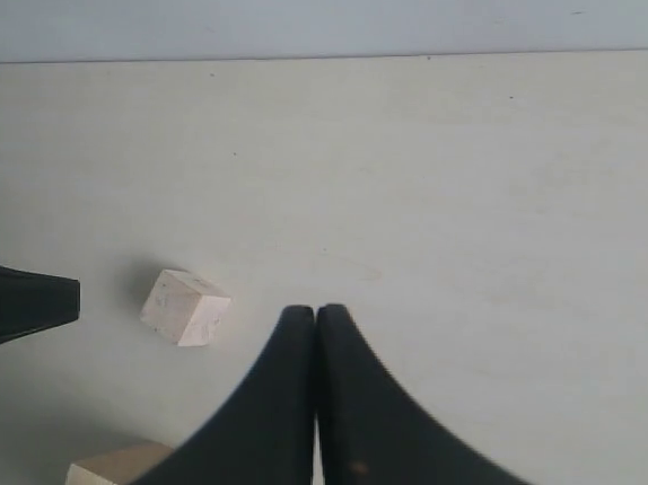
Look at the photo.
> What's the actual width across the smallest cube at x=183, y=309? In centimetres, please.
5.3 cm
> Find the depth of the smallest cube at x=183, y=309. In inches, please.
14.9 in
